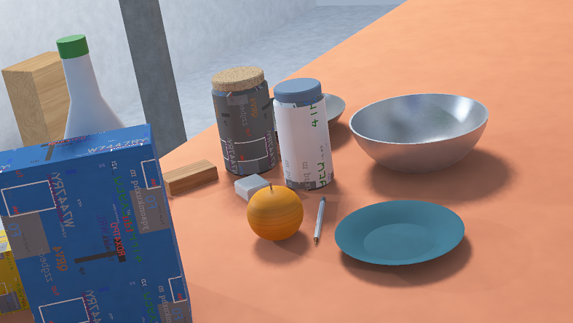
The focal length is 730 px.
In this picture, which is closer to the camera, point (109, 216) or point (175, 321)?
point (109, 216)

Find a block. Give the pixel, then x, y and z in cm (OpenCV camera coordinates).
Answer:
(189, 176), at (-14.4, 2.3, 108.2)

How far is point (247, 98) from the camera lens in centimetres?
104.9

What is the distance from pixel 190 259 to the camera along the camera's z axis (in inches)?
35.46

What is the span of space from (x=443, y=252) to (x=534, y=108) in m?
0.49

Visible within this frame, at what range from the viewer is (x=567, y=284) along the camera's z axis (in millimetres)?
751

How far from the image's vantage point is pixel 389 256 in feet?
2.75

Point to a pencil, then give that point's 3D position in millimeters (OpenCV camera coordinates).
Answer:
[319,219], at (42, 75, 934)

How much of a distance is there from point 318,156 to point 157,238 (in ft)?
1.13

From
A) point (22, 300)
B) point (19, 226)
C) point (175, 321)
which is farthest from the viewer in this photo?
point (22, 300)

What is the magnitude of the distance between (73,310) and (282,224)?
0.27 m

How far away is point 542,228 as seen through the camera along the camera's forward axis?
85.5 cm

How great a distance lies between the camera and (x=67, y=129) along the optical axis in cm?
76.4

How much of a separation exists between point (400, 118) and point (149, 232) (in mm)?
536

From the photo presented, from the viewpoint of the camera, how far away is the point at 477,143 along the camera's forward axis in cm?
109.9

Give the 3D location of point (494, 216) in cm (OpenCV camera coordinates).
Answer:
(25.3, 6.8, 89.5)

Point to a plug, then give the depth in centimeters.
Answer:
(250, 186), 102.1 centimeters

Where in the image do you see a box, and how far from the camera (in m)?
(94, 236), 0.705 m

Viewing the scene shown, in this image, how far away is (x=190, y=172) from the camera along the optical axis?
3.581 feet

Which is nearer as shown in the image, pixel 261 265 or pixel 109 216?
pixel 109 216

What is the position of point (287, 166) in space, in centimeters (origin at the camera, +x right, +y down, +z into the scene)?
(0.2, 0.7, 102.1)
